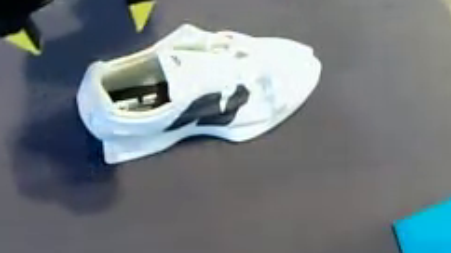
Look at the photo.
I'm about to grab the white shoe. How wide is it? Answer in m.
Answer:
0.130
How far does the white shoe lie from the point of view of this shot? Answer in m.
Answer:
0.383
